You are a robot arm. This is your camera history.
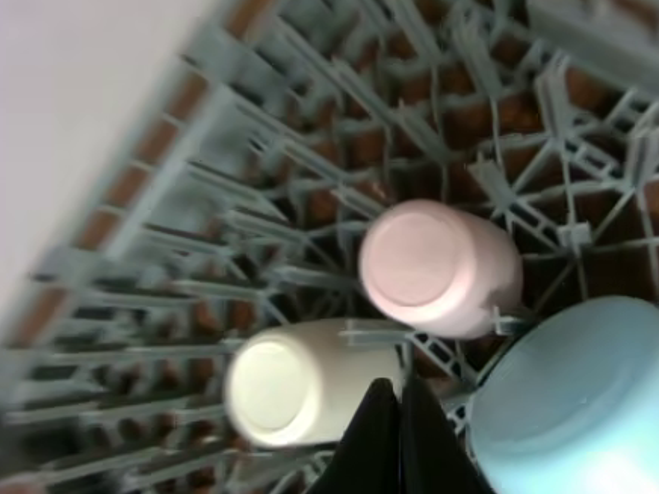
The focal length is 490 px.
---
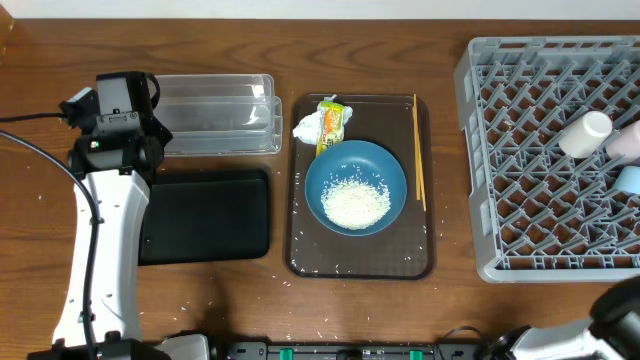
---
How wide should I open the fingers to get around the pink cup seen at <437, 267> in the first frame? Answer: Just about 57 mm.
